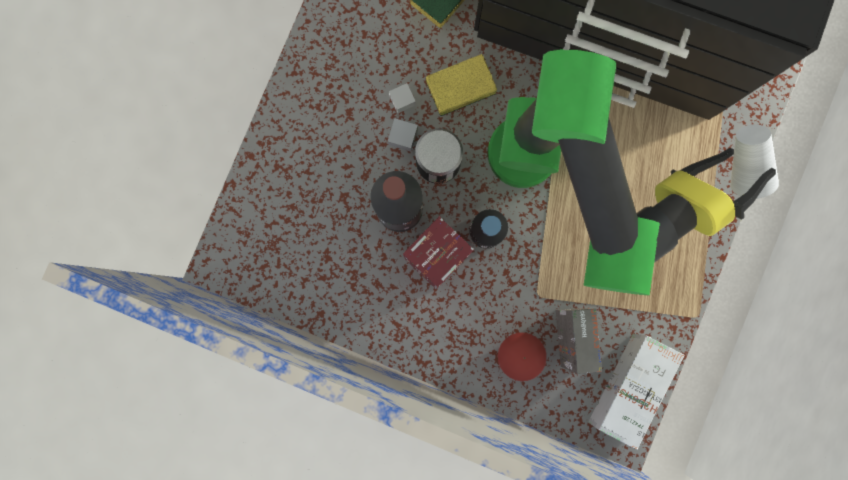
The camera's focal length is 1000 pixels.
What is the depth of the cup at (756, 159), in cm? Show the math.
Physical span ≈ 7.8 cm
Edge pixels: (754, 182), (761, 125)
Span in the image = √((761 − 754)² + (182 − 125)²) = 57 px
Distance from the camera = focal length × physical span / span in the image = 1000 × 7.8 / 57 = 136.8 cm
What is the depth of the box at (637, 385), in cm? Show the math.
Physical span ≈ 16.0 cm
Edge pixels: (612, 436), (659, 342)
Span in the image = √((659 − 612)² + (436 − 342)²) = 105 px
Distance from the camera = focal length × physical span / span in the image = 1000 × 16.0 / 105 = 152.4 cm
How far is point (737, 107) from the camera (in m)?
1.662
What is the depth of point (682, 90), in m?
1.544
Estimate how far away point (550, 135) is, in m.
1.205
